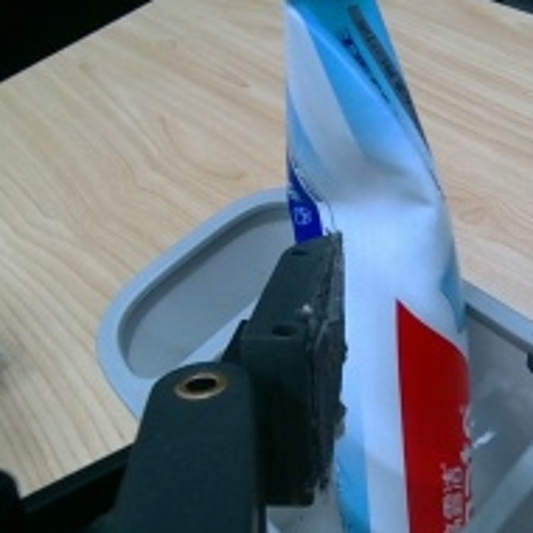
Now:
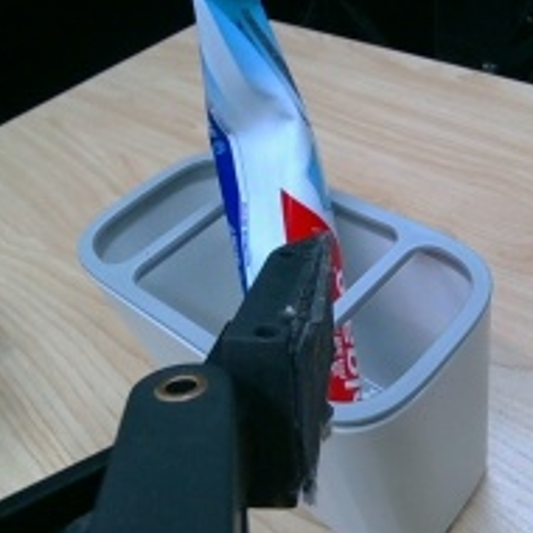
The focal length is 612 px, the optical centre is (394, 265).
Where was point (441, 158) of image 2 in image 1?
out of view
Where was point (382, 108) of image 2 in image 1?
[473, 76]
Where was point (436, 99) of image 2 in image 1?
out of view
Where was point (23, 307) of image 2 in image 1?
[45, 313]
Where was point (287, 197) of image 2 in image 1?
[406, 315]
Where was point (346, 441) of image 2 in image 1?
out of view
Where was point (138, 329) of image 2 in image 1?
hidden
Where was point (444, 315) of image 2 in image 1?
out of view
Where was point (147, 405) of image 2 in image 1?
on the gripper
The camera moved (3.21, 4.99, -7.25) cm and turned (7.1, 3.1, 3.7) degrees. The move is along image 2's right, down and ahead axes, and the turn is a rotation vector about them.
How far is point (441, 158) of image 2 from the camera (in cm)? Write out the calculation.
In image 1: out of view, so can't triangulate
Depth by eye ≈ 42.6 cm
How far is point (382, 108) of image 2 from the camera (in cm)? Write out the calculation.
In image 1: (473, 76)
Lens distortion: small
Without the rotation = (473, 76) rotated by (-7.1, -3.1, -3.7) degrees = (428, 154)
Shift in x = 428 - 382 = 46 px
Pixels from centre = 428 - 394 = 34 px
Depth = (focal length × move right - pixels from centre × move ahead) / shift = (612 × 3.21 - 34 × (-7.25)) / 46 = (1964.52 - (-246.5)) / 46 = 2211.02 / 46 = 48.1 cm
